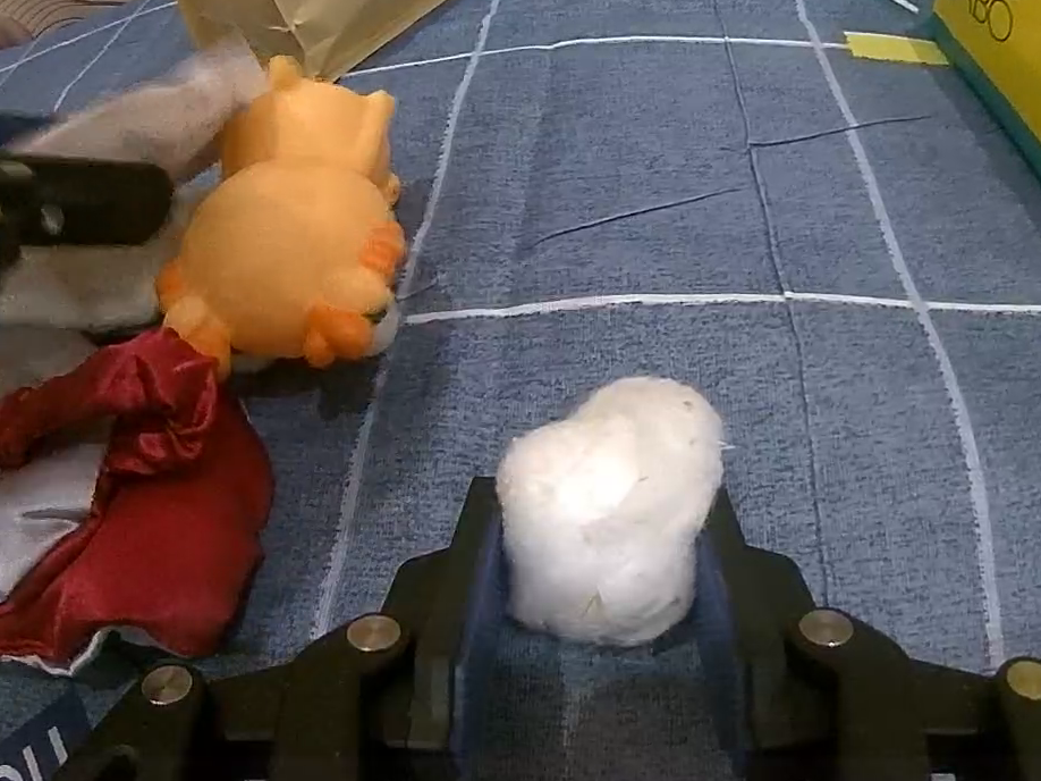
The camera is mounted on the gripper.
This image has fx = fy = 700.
> Is the white cotton ball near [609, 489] over 20 mm wide?
yes
> To get to the white cotton ball, must the orange plush toy move right or left in the picture?
right
> Pretend the robot grabs the orange plush toy and brings it to the blue checked cloth near [648, 161]. Does the gripper carry it left or right in the frame?
right
